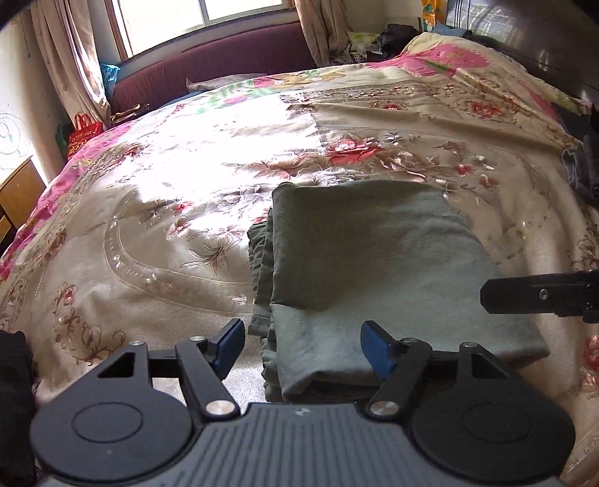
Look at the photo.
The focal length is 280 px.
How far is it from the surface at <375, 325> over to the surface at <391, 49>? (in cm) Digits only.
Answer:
165.0
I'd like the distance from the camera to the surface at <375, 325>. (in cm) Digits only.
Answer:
12.9
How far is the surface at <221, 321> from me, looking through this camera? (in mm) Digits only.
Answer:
238
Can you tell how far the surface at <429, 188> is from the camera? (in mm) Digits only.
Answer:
279
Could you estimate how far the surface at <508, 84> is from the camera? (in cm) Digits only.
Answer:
52.9
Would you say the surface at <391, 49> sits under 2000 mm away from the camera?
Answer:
Yes.
